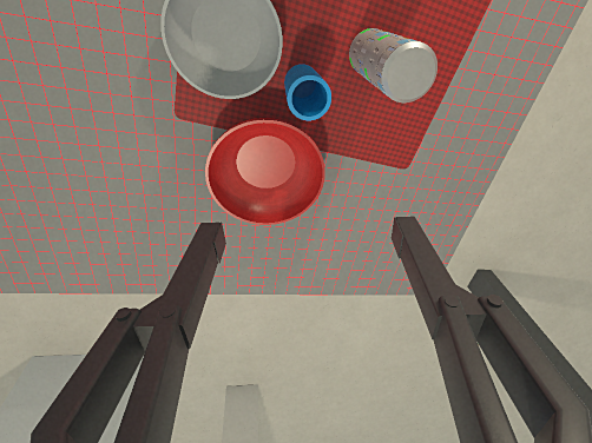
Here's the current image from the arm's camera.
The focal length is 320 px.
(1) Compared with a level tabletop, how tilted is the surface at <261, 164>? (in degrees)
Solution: About 0°.
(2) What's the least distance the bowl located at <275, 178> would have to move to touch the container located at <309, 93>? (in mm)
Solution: About 19 mm.
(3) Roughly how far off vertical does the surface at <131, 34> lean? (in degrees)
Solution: About 90°.
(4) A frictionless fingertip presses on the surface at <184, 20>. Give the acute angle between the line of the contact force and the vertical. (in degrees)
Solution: About 44°.
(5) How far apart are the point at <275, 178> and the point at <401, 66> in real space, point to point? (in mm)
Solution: About 247 mm.
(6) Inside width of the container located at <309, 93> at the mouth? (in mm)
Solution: About 39 mm.
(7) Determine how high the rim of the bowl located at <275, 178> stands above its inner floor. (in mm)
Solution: About 43 mm.
